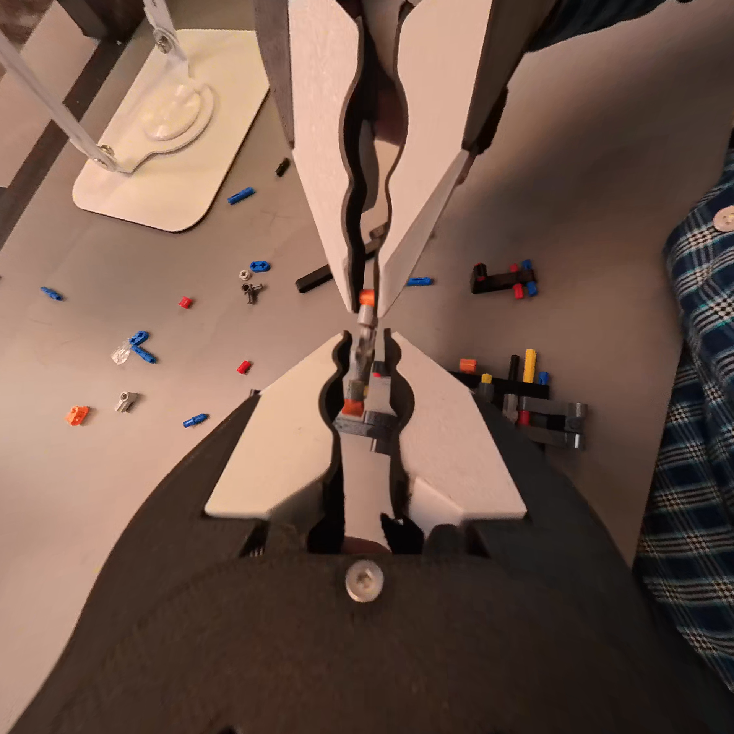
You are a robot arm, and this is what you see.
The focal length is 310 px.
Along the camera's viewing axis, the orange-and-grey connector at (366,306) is 0.131 m out.
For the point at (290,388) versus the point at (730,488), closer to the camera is the point at (290,388).
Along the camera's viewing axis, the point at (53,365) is 0.265 m out.
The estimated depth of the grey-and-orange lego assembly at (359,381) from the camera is 0.134 m.
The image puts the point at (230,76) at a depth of 0.299 m.
